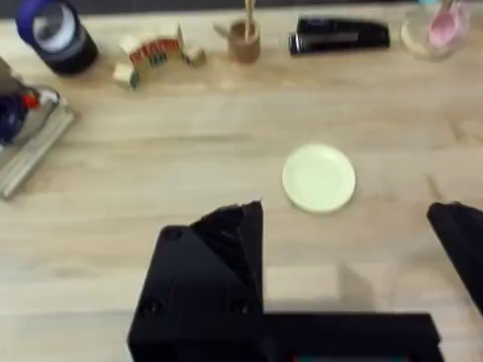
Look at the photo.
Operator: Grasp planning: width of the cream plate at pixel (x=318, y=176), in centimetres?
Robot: About 11.5 cm, judging by the image.
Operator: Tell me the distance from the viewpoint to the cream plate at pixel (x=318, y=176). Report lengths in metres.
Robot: Around 0.588 m.
